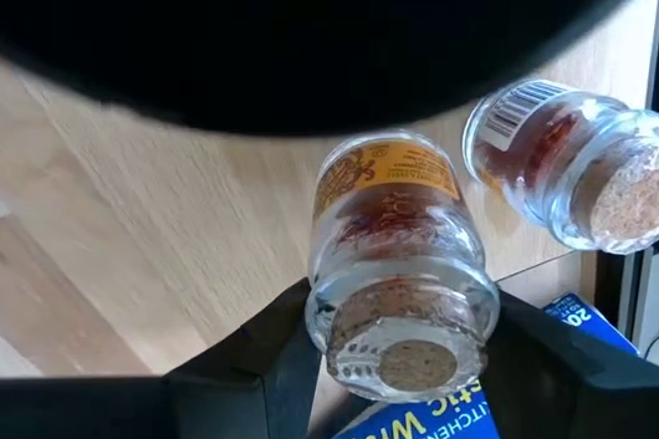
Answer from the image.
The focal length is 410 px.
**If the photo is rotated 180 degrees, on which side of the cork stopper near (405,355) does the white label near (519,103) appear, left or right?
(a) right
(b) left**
(b)

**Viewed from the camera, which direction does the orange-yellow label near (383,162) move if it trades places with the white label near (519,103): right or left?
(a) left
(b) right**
(b)

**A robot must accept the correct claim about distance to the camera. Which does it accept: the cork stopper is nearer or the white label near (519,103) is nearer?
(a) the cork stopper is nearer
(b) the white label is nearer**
(a)

